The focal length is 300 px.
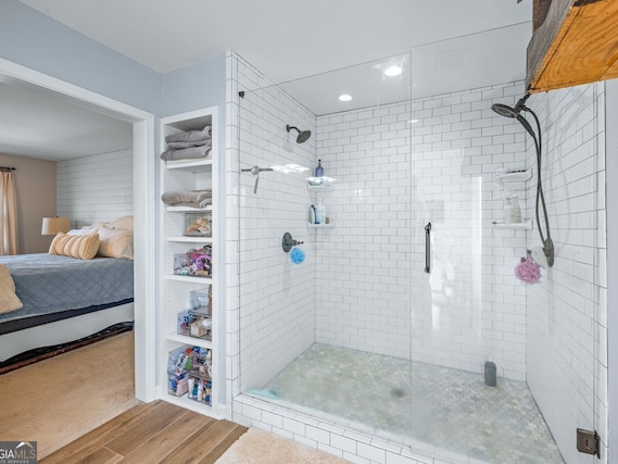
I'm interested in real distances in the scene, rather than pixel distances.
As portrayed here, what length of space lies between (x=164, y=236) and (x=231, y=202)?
646 mm

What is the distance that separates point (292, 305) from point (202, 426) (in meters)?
1.08

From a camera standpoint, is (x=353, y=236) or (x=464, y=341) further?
(x=353, y=236)

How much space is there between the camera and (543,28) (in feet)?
1.97

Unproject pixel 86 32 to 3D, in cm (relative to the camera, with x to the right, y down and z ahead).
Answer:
(-133, -119, 185)

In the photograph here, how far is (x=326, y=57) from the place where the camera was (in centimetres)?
214

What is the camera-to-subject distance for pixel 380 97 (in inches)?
96.6

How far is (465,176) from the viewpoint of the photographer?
1977 millimetres

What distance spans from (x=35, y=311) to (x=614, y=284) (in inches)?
172

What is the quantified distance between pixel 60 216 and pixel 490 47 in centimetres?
711

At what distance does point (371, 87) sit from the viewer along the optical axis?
2370 mm

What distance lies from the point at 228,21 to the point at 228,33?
0.11m

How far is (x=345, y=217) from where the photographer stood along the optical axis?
2.74 meters

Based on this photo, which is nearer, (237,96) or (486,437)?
(486,437)

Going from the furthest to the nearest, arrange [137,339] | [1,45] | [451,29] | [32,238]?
[32,238]
[137,339]
[451,29]
[1,45]

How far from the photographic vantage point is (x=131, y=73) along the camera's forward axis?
2157 mm

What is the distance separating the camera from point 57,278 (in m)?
3.26

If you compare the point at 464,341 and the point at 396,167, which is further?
the point at 396,167

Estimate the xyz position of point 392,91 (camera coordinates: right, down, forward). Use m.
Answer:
(0.65, -1.09, 2.34)

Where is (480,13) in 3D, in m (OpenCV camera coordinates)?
(0.95, -1.21, 1.66)

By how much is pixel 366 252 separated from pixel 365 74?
1.44m

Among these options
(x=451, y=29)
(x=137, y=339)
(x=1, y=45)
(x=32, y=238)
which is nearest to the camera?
(x=1, y=45)

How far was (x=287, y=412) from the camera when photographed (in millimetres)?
1938
